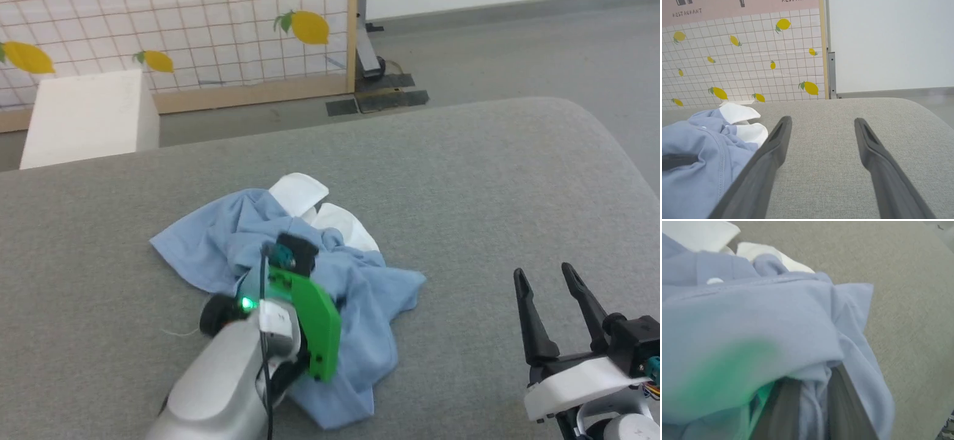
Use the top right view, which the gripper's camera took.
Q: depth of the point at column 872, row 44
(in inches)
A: 34.8 inches
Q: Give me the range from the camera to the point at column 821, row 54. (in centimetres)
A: 77.6 centimetres
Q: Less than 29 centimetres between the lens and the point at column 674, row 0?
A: no
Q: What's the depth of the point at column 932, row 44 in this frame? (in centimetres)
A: 84.6 centimetres
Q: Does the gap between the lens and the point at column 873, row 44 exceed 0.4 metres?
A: yes
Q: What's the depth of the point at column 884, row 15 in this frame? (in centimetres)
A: 80.7 centimetres
